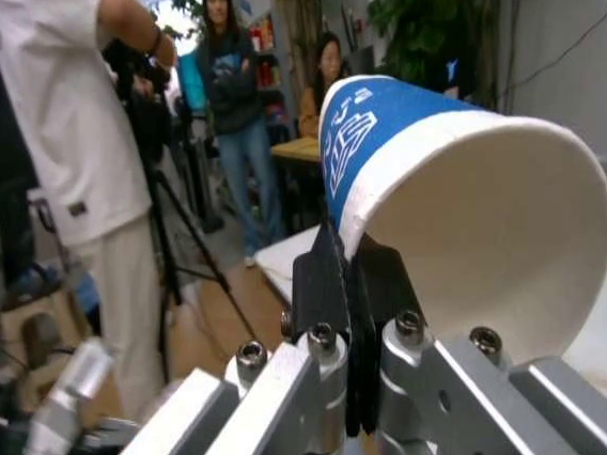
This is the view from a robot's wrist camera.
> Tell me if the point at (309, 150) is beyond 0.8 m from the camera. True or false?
True
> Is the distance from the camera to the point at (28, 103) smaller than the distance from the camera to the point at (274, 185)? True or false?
True
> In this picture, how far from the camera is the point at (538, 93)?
2.44 m
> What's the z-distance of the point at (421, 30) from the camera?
2.58 m
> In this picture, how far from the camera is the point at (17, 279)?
1.73 m
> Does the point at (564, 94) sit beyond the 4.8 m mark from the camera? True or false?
False
